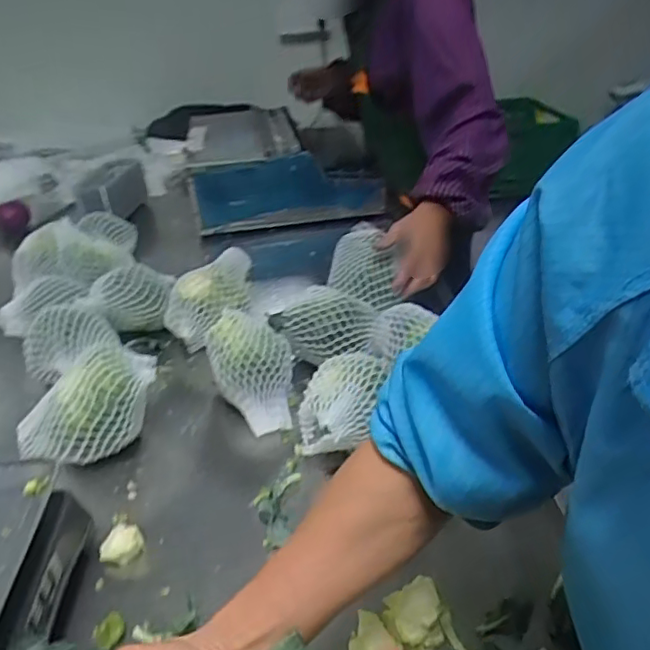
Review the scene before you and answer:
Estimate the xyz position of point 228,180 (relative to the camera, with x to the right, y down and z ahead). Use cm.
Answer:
(-20.6, -30.9, 126.2)

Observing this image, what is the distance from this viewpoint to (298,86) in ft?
4.396

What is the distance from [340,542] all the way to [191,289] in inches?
23.52

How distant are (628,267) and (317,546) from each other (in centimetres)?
27.1

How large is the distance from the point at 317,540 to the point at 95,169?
1445mm

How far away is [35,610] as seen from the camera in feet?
1.677

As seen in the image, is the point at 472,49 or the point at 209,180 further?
the point at 209,180

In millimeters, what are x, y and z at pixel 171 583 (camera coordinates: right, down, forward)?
(-156, 262, 599)

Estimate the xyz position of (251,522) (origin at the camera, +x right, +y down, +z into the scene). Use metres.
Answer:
(-0.083, 0.222, 0.664)

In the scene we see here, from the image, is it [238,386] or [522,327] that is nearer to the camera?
[522,327]

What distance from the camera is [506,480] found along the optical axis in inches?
14.34

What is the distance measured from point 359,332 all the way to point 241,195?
0.585 m

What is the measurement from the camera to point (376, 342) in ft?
2.717

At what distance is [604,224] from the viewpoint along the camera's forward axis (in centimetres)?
25.2

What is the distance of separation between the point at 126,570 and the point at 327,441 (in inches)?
9.84

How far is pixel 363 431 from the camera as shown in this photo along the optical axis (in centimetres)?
68.2

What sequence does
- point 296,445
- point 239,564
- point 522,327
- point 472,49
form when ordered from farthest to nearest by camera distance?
point 472,49 → point 296,445 → point 239,564 → point 522,327

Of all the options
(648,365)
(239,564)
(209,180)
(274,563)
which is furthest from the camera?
(209,180)

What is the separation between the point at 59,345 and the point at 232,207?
0.567 m

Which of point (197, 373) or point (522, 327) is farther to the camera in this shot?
point (197, 373)

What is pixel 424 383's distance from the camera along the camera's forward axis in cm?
36.6

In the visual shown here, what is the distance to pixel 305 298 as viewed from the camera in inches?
33.91

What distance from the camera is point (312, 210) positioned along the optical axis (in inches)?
52.41
